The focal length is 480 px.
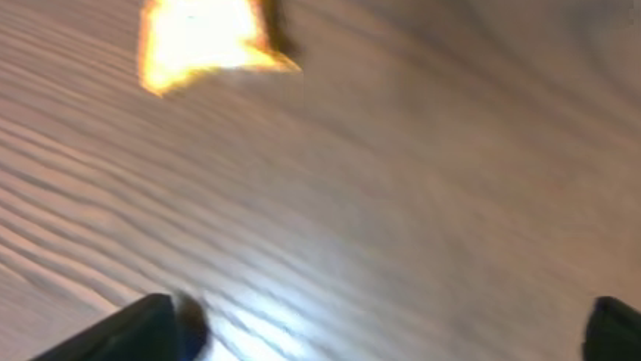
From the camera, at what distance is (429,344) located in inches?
10.38

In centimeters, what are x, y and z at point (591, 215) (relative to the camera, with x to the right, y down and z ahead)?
(14.9, 2.0, 24.8)

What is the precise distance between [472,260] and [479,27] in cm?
12.9

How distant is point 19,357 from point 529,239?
295mm

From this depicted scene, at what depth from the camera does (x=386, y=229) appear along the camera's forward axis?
264 mm

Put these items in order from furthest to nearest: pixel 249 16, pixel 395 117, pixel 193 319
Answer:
pixel 193 319 → pixel 395 117 → pixel 249 16

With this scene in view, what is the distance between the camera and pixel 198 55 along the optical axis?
247 millimetres

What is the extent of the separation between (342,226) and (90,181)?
145 millimetres

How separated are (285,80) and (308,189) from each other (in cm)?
6.2

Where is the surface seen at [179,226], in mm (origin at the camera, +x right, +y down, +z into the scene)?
(-78, 25, 281)

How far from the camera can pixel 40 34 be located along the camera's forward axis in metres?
0.287

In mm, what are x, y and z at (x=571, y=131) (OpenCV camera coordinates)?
(138, -27, 248)

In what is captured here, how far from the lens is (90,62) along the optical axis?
0.284m

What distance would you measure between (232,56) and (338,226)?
106mm

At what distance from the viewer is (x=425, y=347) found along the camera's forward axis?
26.4cm

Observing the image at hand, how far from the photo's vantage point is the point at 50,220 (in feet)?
0.956

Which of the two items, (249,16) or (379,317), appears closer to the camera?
(249,16)

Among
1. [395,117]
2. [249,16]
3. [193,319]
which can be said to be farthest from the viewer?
[193,319]

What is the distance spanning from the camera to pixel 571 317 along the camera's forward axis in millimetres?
252

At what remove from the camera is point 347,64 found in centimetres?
26.4

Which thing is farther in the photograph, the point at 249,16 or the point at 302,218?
the point at 302,218

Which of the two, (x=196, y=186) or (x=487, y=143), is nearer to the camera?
(x=487, y=143)

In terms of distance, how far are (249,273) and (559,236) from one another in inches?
6.79
